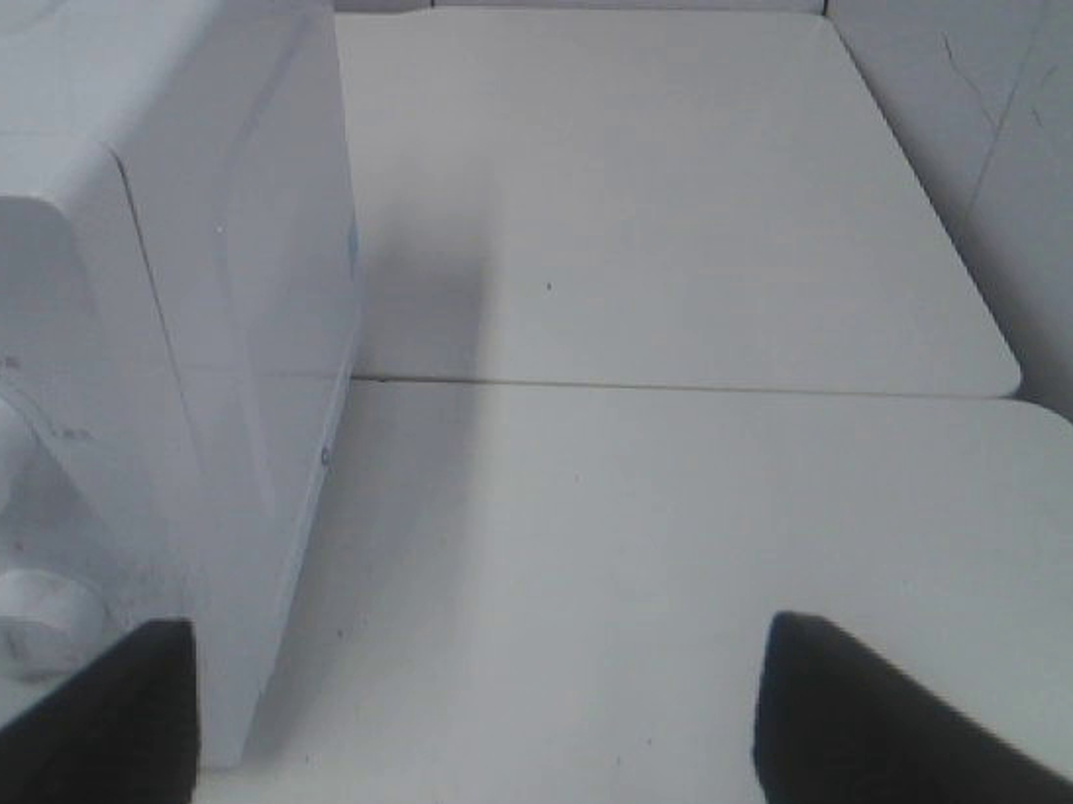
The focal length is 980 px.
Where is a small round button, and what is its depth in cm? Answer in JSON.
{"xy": [36, 628], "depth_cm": 29.5}
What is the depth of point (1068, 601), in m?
0.46
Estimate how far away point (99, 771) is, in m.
0.09
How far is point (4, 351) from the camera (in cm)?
24.9
